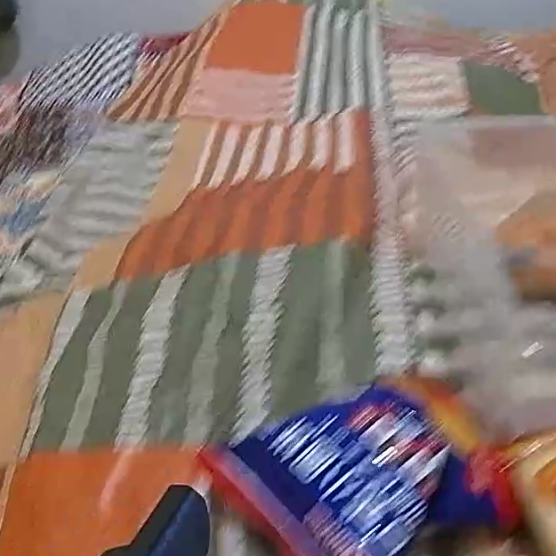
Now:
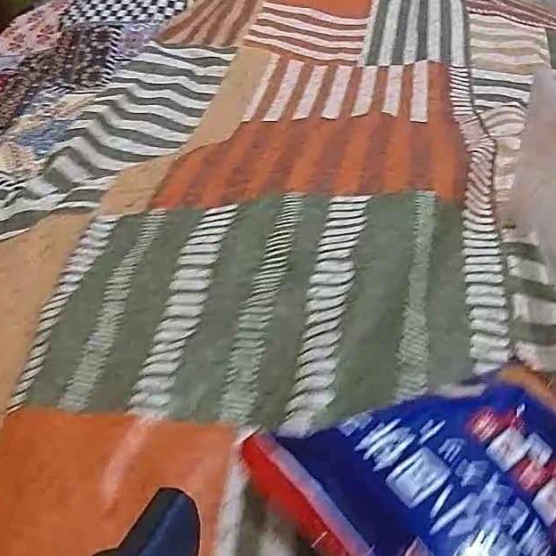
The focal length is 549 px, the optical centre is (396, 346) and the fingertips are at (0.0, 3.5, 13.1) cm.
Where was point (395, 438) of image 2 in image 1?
[296, 436]
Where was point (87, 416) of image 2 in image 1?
[82, 455]
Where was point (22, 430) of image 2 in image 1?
[31, 473]
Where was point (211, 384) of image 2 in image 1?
[175, 418]
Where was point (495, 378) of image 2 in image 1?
[374, 386]
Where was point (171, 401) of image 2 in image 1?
[146, 435]
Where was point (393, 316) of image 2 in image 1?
[313, 347]
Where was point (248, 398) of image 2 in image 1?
[204, 425]
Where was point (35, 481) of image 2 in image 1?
[45, 511]
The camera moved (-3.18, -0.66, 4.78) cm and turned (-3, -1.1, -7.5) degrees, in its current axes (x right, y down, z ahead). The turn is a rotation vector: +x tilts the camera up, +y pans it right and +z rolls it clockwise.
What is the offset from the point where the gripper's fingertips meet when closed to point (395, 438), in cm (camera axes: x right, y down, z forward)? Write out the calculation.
In image 1: (296, 436)
Lens distortion: small
Corrected for the turn = (296, 436) rotated by (3, 1.1, 7.5) degrees = (299, 394)
Shift in x = 299 - 395 = -96 px
Pixels from centre = 299 - 396 = -97 px
Depth = (focal length · move right - pixels from centre · move ahead) / shift = (549 · (-3.18) - (-97) · 4.78) / (-96) = (-1745.82 - (-463.66)) / (-96) = -1282.16 / (-96) = 13.4 cm
Right of the camera = (x - centre x) · depth / focal length = (395 - 396) · 13.4 / 549 = 0.0 cm
Down from the camera = (y - centre y) · depth / focal length = (438 - 346) · 13.4 / 549 = 2.2 cm
Offset = (right, down, depth) - fingertips = (0.0, 2.2, 13.4) - (0.0, 3.5, 13.1) = (0.0, -1.3, 0.3) cm
Is that point where the fingertips would close? maybe
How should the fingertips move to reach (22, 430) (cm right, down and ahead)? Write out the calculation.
In image 1: (31, 473)
Lens distortion: too large to triangulate
Depth by eye ≈ 17.9 cm
Right of the camera ≈ -14.8 cm
Down from the camera ≈ 3.3 cm
Offset = (right, down, depth) - fingertips = (-14.8, 3.3, 17.9) - (0.0, 3.5, 13.1) = (-14.8, -0.2, 4.8) cm
Is that point where the fingertips would close? no
